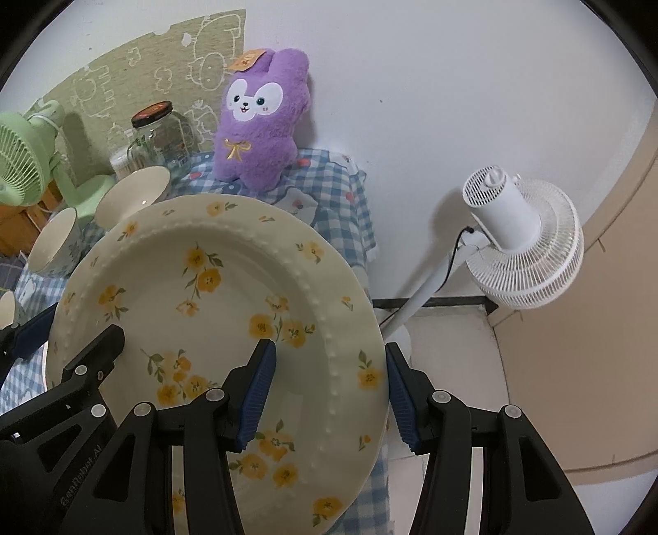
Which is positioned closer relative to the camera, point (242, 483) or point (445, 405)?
point (445, 405)

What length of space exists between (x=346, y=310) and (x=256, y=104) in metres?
0.30

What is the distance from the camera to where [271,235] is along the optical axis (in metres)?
0.13

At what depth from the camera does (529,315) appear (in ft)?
2.67

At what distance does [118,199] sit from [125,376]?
0.30m

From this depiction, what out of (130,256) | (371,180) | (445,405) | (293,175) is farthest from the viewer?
(371,180)

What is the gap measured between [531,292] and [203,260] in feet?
1.52

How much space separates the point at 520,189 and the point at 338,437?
1.804 feet

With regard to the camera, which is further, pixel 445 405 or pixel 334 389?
pixel 334 389

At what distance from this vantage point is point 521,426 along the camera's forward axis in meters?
0.05

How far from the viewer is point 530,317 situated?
31.76 inches

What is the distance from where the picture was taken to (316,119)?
0.37m

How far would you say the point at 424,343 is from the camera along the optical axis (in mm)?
1006

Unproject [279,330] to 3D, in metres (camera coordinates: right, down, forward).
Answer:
(-0.024, 0.024, 0.125)

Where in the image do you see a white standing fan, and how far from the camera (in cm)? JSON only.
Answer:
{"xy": [522, 247], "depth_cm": 36.0}

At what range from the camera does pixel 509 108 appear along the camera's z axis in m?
0.31

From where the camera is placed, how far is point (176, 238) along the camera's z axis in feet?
0.42

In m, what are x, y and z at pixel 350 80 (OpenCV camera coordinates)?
(0.037, -0.322, 0.309)
